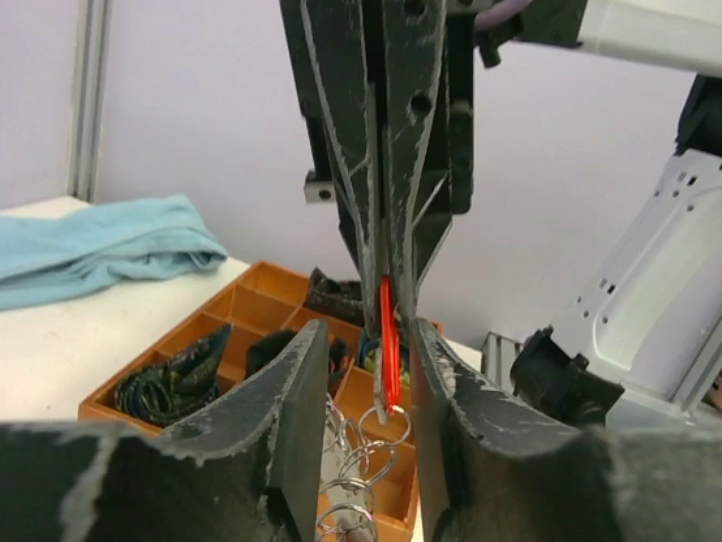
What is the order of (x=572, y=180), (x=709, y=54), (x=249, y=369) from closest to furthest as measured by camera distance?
(x=709, y=54) → (x=249, y=369) → (x=572, y=180)

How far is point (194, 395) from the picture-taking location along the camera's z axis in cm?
40.2

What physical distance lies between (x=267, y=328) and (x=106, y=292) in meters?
0.194

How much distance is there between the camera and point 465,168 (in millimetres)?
217

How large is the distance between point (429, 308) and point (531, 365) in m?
0.348

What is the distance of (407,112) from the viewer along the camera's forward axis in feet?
0.587

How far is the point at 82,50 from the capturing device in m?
0.780

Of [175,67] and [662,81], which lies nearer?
[662,81]

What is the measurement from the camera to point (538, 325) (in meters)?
0.768

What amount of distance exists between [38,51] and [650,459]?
89.1cm

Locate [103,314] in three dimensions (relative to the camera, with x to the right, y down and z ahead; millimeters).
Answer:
(-283, 48, 566)

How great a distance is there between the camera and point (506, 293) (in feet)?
2.505

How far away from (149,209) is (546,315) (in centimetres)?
59.5

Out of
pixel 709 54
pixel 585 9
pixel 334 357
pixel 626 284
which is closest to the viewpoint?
pixel 585 9

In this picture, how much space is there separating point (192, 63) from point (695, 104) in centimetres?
66.7

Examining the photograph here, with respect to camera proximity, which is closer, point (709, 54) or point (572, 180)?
point (709, 54)

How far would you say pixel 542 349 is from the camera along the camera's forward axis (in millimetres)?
455

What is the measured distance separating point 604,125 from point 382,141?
587mm

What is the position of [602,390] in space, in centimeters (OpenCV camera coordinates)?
(20.5, 10.1, 42.5)

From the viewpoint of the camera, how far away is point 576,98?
654 mm

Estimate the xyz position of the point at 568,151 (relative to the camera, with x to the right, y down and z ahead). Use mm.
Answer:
(282, -162, 677)

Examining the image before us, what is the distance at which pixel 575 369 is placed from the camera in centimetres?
41.8

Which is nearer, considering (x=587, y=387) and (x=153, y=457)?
(x=153, y=457)
